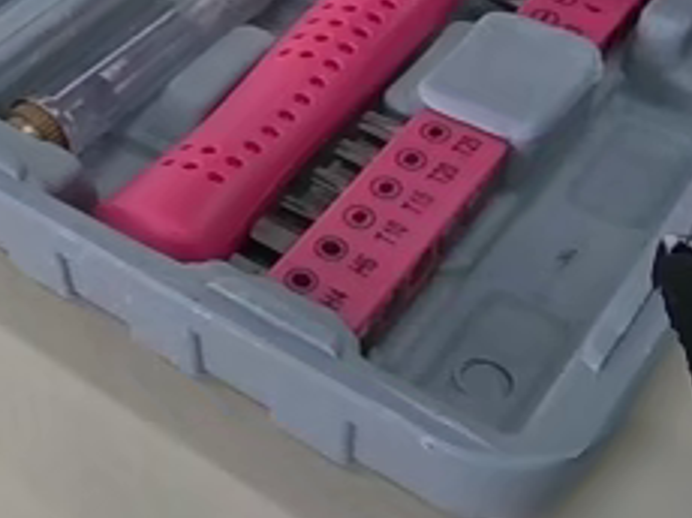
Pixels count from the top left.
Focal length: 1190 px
Input: For the pink bit strip @ x=422, y=200 to reach the location of the pink-handled hammer @ x=332, y=58, what distances along the camera's left/right, up/down and forward/back are needed? Use m. Count right and up and forward as positive. Format: JSON
Output: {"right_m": -0.011, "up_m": 0.023, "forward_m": 0.020}
Input: In the robot's view, is the pink bit strip wider than 0.03 m? Format: JSON
Output: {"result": false}
